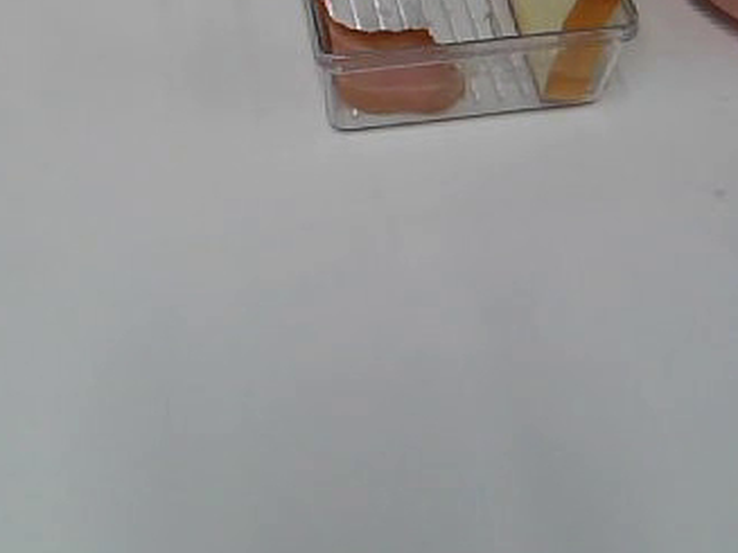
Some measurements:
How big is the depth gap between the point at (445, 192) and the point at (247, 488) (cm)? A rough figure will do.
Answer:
7 centimetres.
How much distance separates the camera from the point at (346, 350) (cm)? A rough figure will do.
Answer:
42 centimetres.
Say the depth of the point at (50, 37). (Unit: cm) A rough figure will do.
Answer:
50 centimetres.
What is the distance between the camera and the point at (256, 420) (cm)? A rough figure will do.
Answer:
40 centimetres.
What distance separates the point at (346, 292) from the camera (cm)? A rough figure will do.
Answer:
43 centimetres.
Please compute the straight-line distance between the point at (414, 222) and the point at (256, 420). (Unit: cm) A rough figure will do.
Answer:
11 centimetres.
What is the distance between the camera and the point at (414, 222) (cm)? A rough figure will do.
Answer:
45 centimetres.
